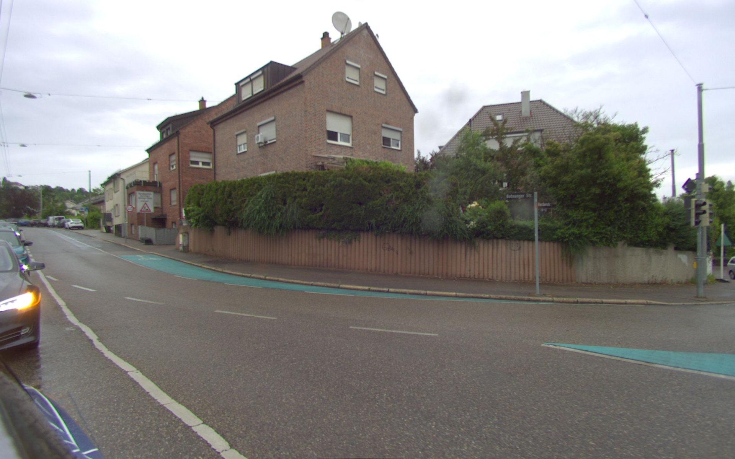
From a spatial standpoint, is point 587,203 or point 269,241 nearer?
point 587,203

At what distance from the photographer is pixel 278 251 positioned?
55.6 ft

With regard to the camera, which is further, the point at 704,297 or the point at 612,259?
the point at 612,259

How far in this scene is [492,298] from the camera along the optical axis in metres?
10.6

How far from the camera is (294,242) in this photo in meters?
16.6

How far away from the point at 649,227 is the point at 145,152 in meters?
40.3

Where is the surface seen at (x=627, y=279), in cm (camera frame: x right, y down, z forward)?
(1062, 200, 1525)

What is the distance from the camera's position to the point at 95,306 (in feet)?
26.4

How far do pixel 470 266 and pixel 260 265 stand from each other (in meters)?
9.03

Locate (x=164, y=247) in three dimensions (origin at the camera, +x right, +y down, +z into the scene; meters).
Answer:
(-14.70, 1.39, 28.43)

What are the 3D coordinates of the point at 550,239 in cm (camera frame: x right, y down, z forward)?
(729, 42, 1474)

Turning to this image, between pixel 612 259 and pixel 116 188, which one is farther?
pixel 116 188

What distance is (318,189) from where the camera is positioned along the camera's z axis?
50.7 ft

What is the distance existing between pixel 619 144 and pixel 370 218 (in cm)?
1057

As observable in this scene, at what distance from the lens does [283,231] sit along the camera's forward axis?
54.7 feet

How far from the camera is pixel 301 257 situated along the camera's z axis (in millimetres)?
16428

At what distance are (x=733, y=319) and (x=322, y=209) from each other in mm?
12277

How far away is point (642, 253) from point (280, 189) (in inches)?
593

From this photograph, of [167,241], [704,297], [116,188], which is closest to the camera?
[704,297]

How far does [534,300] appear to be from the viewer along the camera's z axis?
34.4 ft

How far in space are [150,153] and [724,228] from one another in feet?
142

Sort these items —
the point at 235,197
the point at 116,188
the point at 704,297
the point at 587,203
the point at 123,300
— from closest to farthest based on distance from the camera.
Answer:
the point at 123,300
the point at 704,297
the point at 587,203
the point at 235,197
the point at 116,188

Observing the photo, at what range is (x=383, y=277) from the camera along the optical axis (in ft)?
47.1
